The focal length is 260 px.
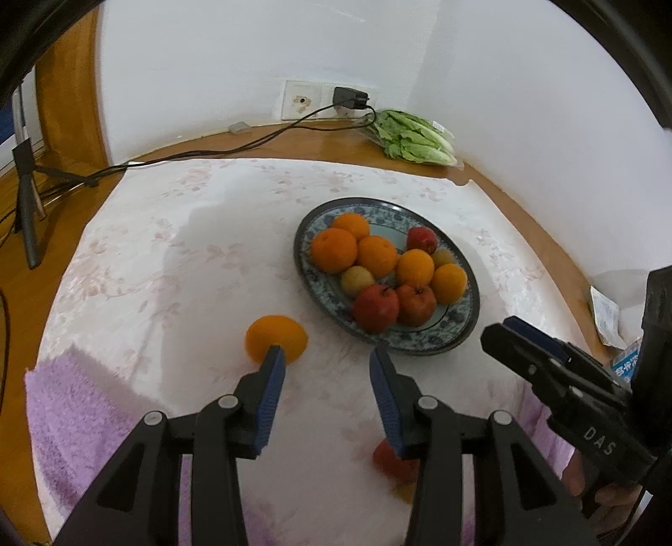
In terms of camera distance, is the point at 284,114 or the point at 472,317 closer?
the point at 472,317

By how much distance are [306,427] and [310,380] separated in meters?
0.03

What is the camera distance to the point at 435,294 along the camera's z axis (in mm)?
202

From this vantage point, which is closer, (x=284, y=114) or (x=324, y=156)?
(x=324, y=156)

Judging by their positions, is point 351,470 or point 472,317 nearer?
point 351,470

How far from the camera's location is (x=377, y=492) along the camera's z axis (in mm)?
117

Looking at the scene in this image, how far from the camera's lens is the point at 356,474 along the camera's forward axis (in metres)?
0.12

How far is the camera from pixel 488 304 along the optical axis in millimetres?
233

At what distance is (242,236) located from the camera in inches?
8.60

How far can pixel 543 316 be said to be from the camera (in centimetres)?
25.0

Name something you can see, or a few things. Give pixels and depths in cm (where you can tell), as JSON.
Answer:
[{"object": "blurred red fruit", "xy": [392, 460]}, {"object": "pale floral cloth", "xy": [210, 235], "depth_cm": 21.2}, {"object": "wooden table", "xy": [327, 138], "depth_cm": 41.6}]

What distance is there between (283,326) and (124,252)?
17.0cm

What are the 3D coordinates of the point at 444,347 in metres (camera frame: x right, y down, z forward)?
(0.086, 0.045, 0.171)

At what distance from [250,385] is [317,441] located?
0.07 metres

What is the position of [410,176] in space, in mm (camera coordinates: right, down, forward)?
(139, -182, 380)

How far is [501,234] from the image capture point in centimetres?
33.1

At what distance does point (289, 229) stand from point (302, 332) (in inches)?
4.65

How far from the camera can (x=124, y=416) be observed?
4.19 inches
